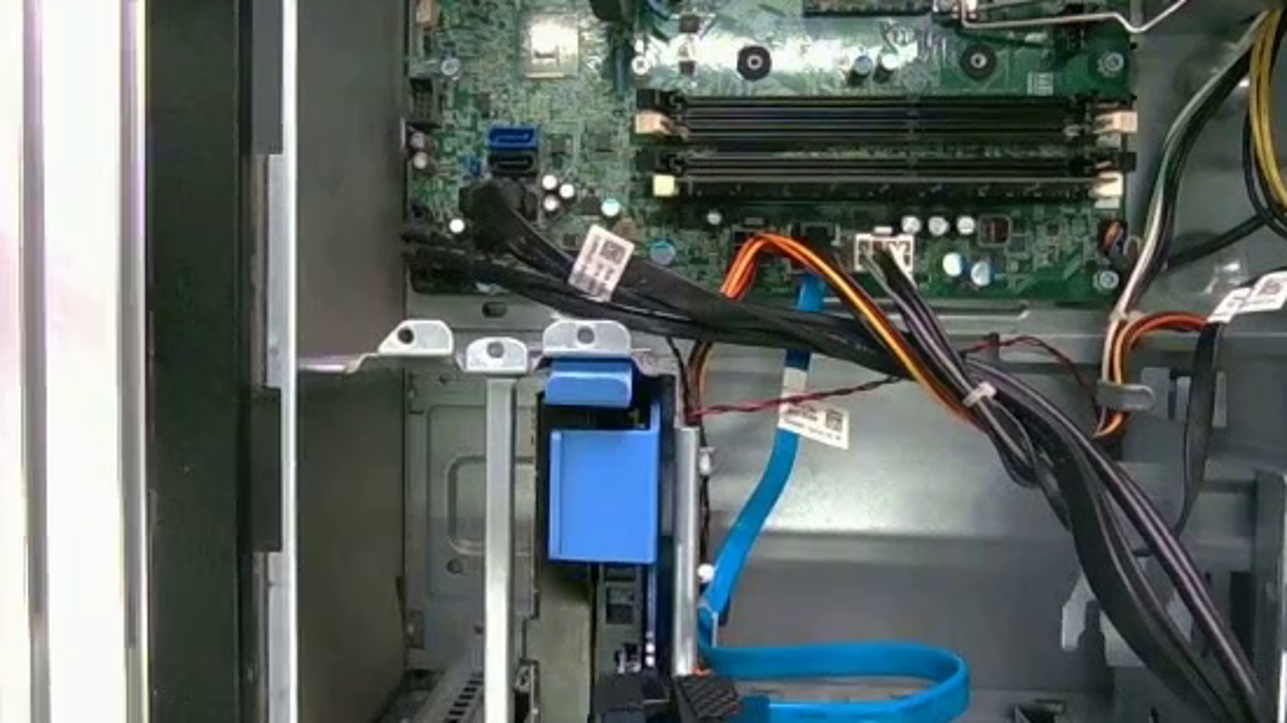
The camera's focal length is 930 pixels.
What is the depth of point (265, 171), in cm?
17.7
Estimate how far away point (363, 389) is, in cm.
29.2
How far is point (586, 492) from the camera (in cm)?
18.5
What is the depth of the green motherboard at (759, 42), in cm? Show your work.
Actual size ≈ 24.7 cm
Opposite edges: (410, 40), (1131, 46)
Size in pixels = √((1131 − 410)² + (46 − 40)²) = 721 px
Depth = focal length × actual size ÷ size in pixels = 930 × 24.7 ÷ 721 = 31.9 cm
